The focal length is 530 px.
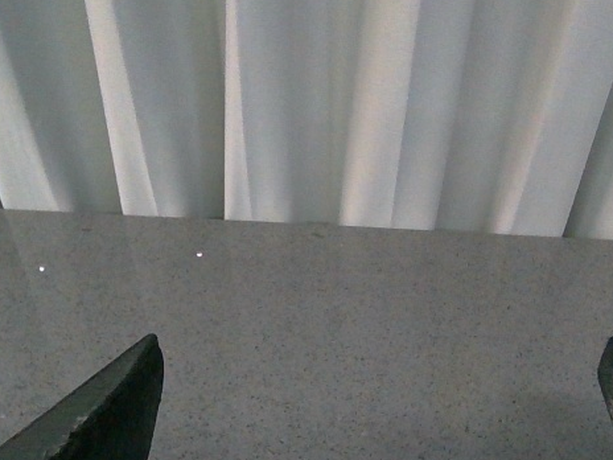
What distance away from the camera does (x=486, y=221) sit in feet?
2.227

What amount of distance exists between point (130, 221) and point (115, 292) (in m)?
0.160

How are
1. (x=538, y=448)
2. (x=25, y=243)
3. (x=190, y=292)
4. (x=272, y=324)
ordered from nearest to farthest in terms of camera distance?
(x=538, y=448) → (x=272, y=324) → (x=190, y=292) → (x=25, y=243)

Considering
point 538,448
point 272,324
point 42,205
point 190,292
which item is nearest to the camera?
point 538,448

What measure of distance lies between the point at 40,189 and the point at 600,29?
0.666 m

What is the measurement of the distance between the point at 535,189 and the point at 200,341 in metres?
0.421

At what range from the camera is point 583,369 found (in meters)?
0.453

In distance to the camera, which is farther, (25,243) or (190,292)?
(25,243)

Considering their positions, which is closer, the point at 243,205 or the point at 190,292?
the point at 190,292

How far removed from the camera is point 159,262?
0.603 metres

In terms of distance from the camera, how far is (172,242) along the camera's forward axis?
2.104ft

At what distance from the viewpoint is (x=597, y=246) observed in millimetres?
637

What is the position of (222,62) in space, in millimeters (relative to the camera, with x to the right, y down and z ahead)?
(-93, -186, 595)

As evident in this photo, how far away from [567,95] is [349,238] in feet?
0.946

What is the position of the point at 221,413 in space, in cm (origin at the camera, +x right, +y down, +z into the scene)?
(-6.7, 14.4, 41.3)

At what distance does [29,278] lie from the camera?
57.5 centimetres

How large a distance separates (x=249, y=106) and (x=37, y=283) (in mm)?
295

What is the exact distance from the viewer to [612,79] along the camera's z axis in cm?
54.2

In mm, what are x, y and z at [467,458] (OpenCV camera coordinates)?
(117, 166, 374)

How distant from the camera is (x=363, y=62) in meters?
0.570

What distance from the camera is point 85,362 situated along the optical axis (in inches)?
18.12

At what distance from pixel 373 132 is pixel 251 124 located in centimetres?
13.7

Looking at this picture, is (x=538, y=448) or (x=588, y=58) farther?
(x=588, y=58)
